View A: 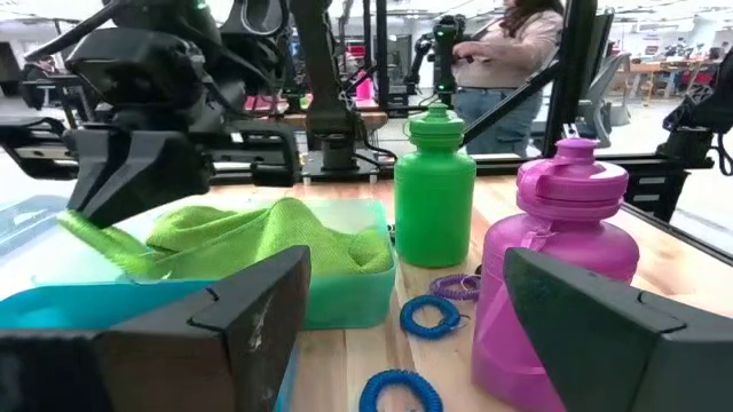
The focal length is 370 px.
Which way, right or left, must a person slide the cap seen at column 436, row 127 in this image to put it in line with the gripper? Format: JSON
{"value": "left"}
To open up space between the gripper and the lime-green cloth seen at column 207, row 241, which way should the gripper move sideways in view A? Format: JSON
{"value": "right"}
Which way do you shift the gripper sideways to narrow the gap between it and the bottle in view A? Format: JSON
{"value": "right"}
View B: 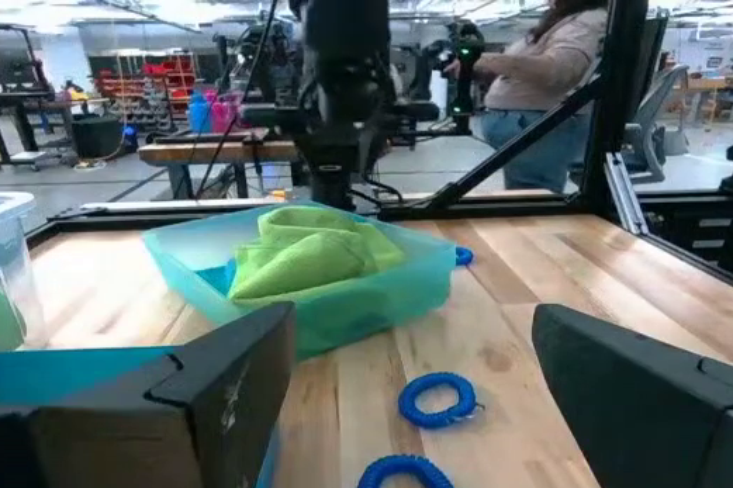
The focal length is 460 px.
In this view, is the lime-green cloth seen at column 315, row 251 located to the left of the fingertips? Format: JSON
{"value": true}
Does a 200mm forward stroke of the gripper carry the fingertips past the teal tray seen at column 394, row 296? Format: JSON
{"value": false}
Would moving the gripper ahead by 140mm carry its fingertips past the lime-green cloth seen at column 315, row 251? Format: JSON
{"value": false}
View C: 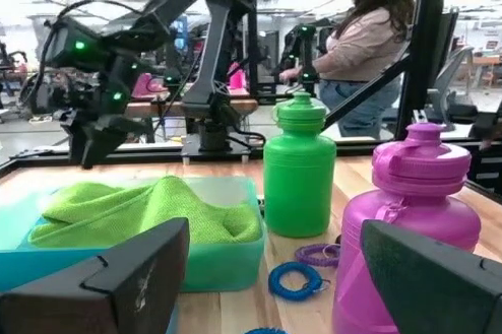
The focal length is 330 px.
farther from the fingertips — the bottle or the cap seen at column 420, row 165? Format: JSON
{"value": "bottle"}
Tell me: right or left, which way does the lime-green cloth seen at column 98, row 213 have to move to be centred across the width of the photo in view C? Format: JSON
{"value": "right"}
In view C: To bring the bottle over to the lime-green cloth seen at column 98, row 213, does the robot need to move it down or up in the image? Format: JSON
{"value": "down"}
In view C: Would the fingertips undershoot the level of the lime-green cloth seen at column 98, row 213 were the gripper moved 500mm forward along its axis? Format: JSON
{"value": false}
